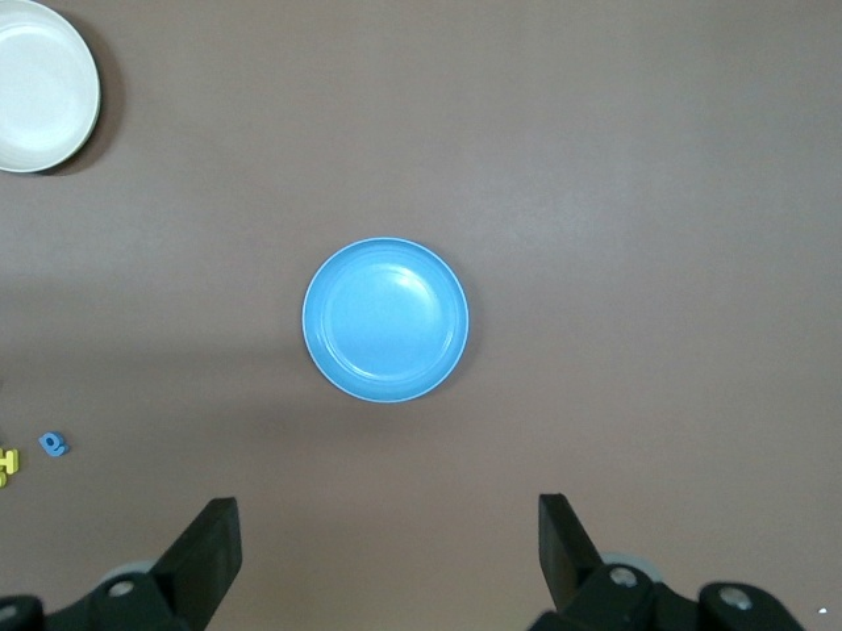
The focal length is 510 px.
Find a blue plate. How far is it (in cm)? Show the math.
Pixel: (384, 318)
Endpoints: (303, 320), (467, 320)
Span in the image = 467 − 303 = 164 px
Actual span ≈ 19.6 cm
Distance from the camera = focal length × actual span ÷ span in the image = 510 × 19.6 ÷ 164 = 61.0 cm
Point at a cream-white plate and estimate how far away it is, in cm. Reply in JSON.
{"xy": [48, 69], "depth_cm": 61.2}
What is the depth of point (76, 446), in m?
0.66
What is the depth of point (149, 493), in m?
0.66
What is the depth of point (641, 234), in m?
0.60
